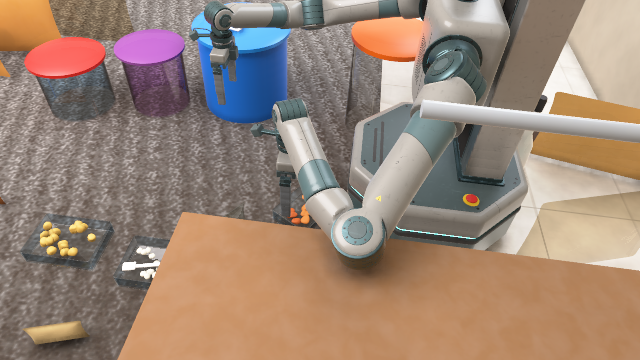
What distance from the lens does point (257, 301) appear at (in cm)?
87.1

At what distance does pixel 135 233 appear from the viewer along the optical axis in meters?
1.52

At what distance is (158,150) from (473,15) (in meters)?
1.27

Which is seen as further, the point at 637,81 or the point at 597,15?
the point at 597,15

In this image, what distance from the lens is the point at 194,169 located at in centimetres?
174.6

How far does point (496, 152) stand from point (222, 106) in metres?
1.11

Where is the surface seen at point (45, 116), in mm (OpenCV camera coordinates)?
(-1145, -265, 1921)

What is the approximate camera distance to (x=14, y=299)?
4.379ft

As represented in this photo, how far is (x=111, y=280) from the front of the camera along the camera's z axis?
4.576 feet

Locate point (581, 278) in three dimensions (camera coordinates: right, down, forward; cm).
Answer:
(53.7, 20.2, 94.6)

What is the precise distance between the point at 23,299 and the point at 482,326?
49.60 inches

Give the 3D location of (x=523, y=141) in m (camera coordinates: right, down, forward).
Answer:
(0.723, -0.137, 1.635)

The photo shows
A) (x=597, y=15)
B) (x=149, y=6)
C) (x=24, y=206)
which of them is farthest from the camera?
(x=149, y=6)

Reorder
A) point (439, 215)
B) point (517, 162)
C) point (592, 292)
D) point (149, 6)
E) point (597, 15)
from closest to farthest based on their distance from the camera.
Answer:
point (592, 292), point (439, 215), point (517, 162), point (597, 15), point (149, 6)

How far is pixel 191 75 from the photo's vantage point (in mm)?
2189

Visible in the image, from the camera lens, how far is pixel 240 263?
36.58 inches

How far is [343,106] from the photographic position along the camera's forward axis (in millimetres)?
2077

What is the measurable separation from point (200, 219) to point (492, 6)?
845 millimetres

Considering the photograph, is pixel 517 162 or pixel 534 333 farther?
pixel 517 162

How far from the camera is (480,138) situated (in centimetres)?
129.0

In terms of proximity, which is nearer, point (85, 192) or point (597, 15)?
point (85, 192)

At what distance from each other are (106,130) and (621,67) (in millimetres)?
2238

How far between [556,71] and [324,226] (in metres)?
2.02
